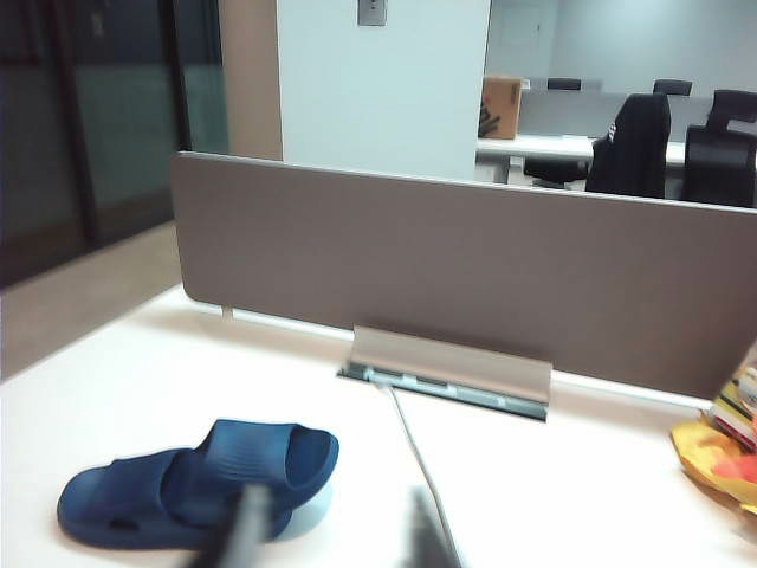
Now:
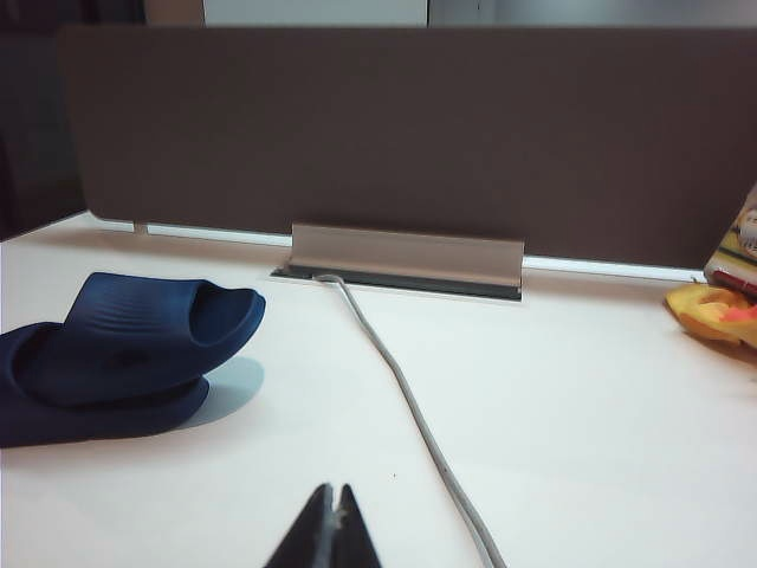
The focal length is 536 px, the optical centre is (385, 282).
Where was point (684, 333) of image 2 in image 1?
[683, 472]
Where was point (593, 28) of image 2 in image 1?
[620, 202]
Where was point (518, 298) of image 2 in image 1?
[544, 419]
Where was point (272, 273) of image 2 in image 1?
[337, 374]
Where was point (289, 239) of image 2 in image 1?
[350, 335]
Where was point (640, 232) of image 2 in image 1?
[656, 365]
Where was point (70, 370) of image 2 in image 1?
[202, 502]
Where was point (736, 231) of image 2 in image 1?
[735, 383]
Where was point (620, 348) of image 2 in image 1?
[624, 486]
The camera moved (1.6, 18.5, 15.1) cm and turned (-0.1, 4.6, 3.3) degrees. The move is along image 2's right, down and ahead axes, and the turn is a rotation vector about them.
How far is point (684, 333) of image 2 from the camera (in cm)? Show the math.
Same point in image 1: (683, 472)
Lens distortion: small
Corrected for the turn = (683, 472) rotated by (0.1, -4.6, -3.3) degrees = (639, 448)
Parallax in y = 448 - 333 = 115 px
Pixels from centre = 448 - 282 = 166 px
Depth = (focal length × move down - pixels from centre × move ahead) / parallax = (536 × 18.5 - 166 × 15.1) / 115 = (9916 - 2506.6) / 115 = 7409.4 / 115 = 64.4 cm
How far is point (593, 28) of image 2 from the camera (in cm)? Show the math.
Same point in image 1: (620, 202)
Lens distortion: small
Corrected for the turn = (620, 202) rotated by (0.1, -4.6, -3.3) degrees = (566, 192)
Parallax in y = 192 - 28 = 164 px
Pixels from centre = 192 - 282 = -90 px
Depth = (focal length × move down - pixels from centre × move ahead) / parallax = (536 × 18.5 - (-90) × 15.1) / 164 = (9916 - (-1359)) / 164 = 11275 / 164 = 68.8 cm
